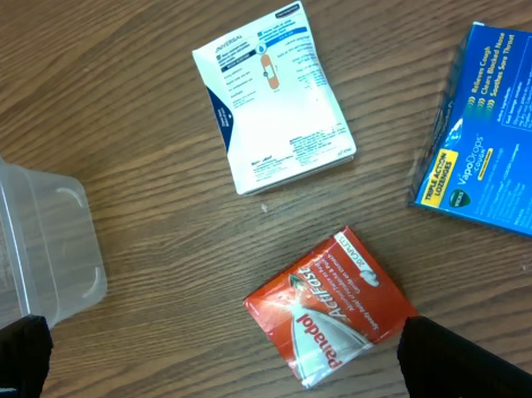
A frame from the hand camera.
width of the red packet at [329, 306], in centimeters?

8.3 cm

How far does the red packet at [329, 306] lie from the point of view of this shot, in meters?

0.233 m

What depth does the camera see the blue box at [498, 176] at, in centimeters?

20.7 cm

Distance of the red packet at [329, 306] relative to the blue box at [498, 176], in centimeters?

12.3 cm

